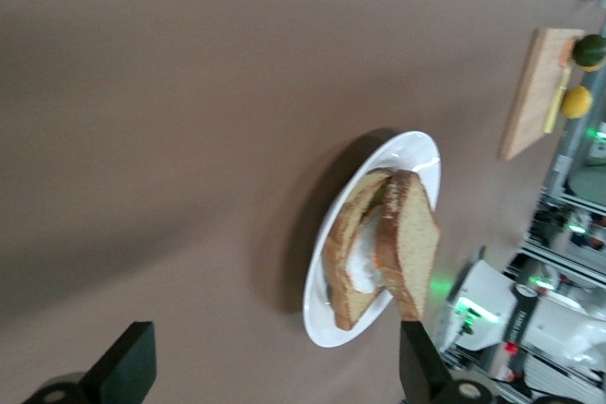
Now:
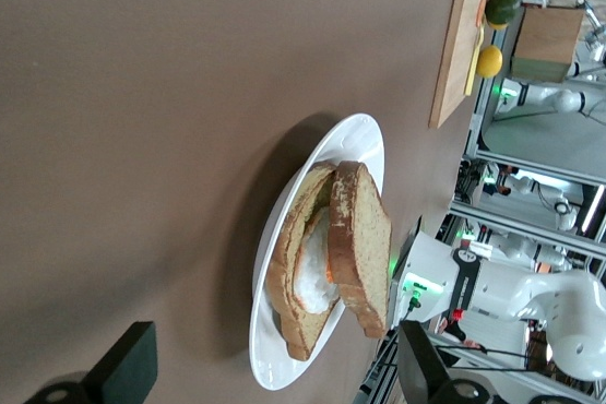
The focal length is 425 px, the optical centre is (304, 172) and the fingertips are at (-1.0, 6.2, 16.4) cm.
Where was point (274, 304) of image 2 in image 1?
[328, 277]
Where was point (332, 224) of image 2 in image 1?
[382, 216]
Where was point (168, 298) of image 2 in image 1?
[247, 248]
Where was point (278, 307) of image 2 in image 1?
[331, 280]
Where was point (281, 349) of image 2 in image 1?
[329, 318]
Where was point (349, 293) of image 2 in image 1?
[390, 276]
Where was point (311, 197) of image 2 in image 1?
[369, 193]
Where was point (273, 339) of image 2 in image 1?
[324, 306]
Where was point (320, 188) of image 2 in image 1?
[377, 188]
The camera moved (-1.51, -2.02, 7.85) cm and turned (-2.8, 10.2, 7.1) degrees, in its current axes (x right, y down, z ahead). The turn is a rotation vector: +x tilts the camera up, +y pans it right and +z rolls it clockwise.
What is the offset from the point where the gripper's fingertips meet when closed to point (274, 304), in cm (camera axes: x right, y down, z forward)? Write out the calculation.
Same point in image 1: (328, 277)
Lens distortion: small
Without the rotation = (328, 277) rotated by (2.8, -10.2, -7.1) degrees = (264, 256)
Disparity in y = 256 - 304 = -48 px
Pixels from centre = 256 - 172 = 84 px
Depth = (focal length × move down - pixels from centre × move ahead) / disparity = (425 × (-2.02) - 84 × 7.85) / (-48) = (-858.5 - 659.4) / (-48) = -1517.9 / (-48) = 31.6 cm
Right of the camera = (x - centre x) × depth / focal length = (274 - 304) × 31.6 / 425 = -2.2 cm
Down from the camera = (y - centre y) × depth / focal length = (304 - 172) × 31.6 / 425 = 9.8 cm
Offset = (right, down, depth) - fingertips = (-2.2, 9.8, 31.6) - (-1.0, 6.2, 16.4) = (-1.2, 3.6, 15.2) cm
Between the fingers? no
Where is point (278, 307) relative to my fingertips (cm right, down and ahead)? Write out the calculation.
Same point in image 1: (331, 280)
Lens distortion: small
Without the rotation = (331, 280) rotated by (2.8, -10.2, -7.1) degrees = (267, 259)
Disparity in y = 259 - 307 = -48 px
Pixels from centre = 259 - 172 = 87 px
Depth = (focal length × move down - pixels from centre × move ahead) / disparity = (425 × (-2.02) - 87 × 7.85) / (-48) = (-858.5 - 682.95) / (-48) = -1541.45 / (-48) = 32.1 cm
Right of the camera = (x - centre x) × depth / focal length = (278 - 304) × 32.1 / 425 = -2.0 cm
Down from the camera = (y - centre y) × depth / focal length = (307 - 172) × 32.1 / 425 = 10.2 cm
Offset = (right, down, depth) - fingertips = (-2.0, 10.2, 32.1) - (-1.0, 6.2, 16.4) = (-1.0, 4.0, 15.7) cm
Between the fingers? no
